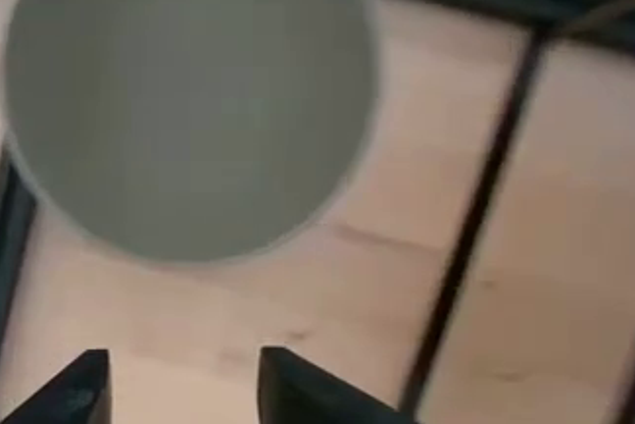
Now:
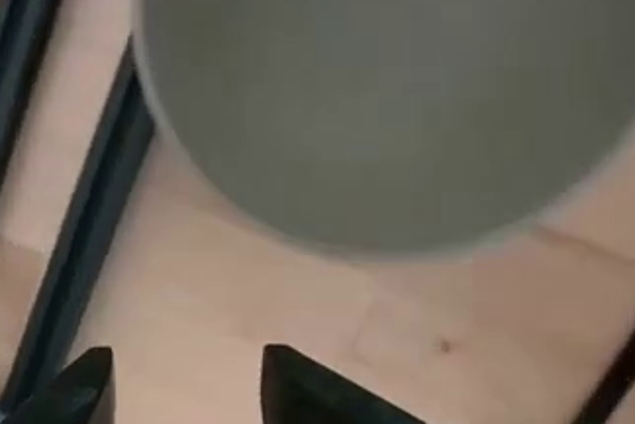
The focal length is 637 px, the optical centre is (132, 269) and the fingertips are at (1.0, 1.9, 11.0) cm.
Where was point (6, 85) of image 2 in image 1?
out of view
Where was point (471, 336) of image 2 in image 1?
[315, 323]
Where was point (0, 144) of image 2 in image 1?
out of view
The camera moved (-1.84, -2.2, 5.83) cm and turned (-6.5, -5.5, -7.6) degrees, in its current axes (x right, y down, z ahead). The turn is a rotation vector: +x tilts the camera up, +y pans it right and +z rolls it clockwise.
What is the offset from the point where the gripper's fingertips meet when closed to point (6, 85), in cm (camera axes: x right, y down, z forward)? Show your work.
In image 1: out of view, so can't triangulate
Depth ≈ 25.4 cm
Right of the camera = (x − centre x) × depth ÷ focal length = (6 − 132) × 25.4 ÷ 637 = -5.0 cm
Down from the camera = (y − centre y) × depth ÷ focal length = (85 − 269) × 25.4 ÷ 637 = -7.3 cm
From the fingertips = (right, down, depth) − fingertips = (-5.0, -7.3, 25.4) − (1.0, 1.9, 11.0) = (-6.0, -9.2, 14.4) cm
Between the fingers? no
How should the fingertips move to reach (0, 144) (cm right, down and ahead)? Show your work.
In image 1: out of view, so can't triangulate
Depth ≈ 26.1 cm
Right of the camera = (x − centre x) × depth ÷ focal length = (0 − 132) × 26.1 ÷ 637 = -5.4 cm
Down from the camera = (y − centre y) × depth ÷ focal length = (144 − 269) × 26.1 ÷ 637 = -5.1 cm
From the fingertips = (right, down, depth) − fingertips = (-5.4, -5.1, 26.1) − (1.0, 1.9, 11.0) = (-6.4, -7.0, 15.1) cm
Between the fingers? no
